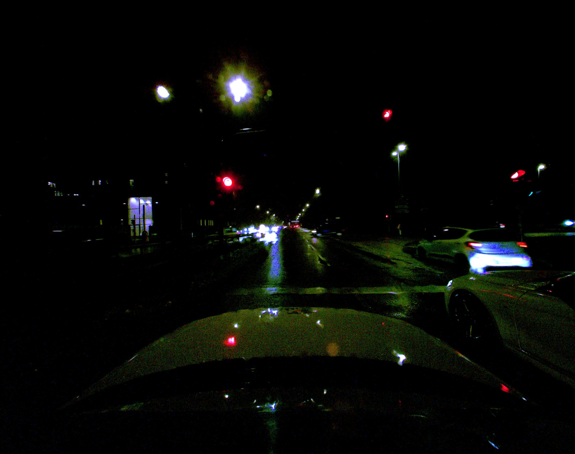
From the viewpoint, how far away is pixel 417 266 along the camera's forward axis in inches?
307

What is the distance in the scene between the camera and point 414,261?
8737mm

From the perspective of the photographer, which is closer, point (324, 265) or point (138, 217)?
point (324, 265)

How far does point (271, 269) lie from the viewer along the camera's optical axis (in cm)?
786

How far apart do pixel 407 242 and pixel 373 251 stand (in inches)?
267

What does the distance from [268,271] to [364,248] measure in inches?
329

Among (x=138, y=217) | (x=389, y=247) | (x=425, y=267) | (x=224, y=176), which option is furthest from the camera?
(x=138, y=217)

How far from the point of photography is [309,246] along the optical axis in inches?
616

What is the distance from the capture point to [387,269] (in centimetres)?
745

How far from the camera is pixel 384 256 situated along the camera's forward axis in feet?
33.8

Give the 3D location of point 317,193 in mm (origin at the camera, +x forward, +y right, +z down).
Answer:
(56223, 6815, -8248)

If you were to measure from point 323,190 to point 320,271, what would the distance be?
174ft

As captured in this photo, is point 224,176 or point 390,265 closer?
point 390,265

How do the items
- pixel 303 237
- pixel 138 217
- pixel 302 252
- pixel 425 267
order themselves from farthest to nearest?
pixel 138 217
pixel 303 237
pixel 302 252
pixel 425 267

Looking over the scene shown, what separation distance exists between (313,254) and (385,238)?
12.6 meters

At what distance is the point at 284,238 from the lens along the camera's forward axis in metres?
42.4

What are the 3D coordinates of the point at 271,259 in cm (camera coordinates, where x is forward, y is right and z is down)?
(1013, -94, 157)

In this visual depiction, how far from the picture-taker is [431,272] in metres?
6.86

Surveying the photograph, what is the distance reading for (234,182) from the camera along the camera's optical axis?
29.6 feet

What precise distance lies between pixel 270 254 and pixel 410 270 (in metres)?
6.76

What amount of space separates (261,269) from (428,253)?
670 cm

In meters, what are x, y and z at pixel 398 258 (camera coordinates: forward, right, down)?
(9.46, 4.72, 1.44)
